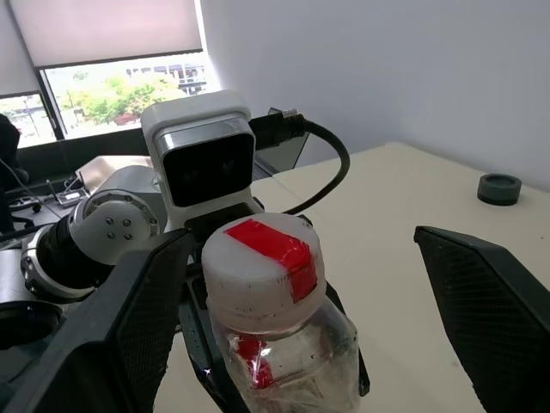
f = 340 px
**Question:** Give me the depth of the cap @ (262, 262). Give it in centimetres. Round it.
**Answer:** Somewhere near 9 cm.

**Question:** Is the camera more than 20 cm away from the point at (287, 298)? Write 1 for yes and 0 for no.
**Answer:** 0

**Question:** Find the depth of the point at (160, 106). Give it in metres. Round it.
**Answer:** It's roughly 0.15 m from the lens.

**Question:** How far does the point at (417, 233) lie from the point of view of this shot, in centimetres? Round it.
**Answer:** About 10 cm.

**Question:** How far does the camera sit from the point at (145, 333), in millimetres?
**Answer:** About 68 mm.

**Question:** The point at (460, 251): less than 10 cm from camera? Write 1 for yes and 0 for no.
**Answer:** 1

